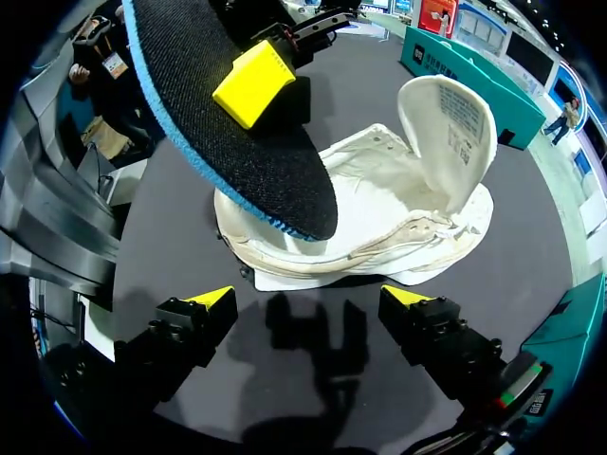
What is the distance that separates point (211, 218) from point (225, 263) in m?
0.063

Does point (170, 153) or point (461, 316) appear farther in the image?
point (170, 153)

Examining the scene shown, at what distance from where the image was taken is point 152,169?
281 millimetres

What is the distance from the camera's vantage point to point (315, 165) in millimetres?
119

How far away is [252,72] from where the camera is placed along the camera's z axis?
0.064m

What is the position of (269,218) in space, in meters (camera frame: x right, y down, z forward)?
(-0.014, 0.000, 0.073)

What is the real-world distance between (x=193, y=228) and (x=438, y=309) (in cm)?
25.6

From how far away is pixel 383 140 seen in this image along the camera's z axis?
0.128m

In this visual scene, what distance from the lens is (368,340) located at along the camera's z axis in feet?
0.534

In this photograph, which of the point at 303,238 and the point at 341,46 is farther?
the point at 341,46

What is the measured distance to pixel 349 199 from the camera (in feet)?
0.593

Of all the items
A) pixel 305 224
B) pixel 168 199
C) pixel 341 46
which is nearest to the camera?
pixel 305 224

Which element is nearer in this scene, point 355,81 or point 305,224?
point 305,224

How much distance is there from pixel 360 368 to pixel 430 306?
0.135 meters

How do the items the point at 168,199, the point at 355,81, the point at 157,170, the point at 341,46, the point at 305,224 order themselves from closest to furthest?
the point at 305,224 → the point at 168,199 → the point at 157,170 → the point at 355,81 → the point at 341,46

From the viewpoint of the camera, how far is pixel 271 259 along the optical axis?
0.386 feet

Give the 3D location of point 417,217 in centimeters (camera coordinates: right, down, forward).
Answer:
(5.9, 0.0, 9.6)

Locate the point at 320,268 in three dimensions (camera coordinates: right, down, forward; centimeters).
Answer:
(0.7, 3.1, 11.9)

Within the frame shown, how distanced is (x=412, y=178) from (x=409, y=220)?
0.088m

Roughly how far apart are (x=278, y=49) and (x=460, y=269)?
0.880ft

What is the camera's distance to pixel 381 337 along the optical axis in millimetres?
163

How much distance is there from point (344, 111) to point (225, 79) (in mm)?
293

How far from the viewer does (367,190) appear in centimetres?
18.3
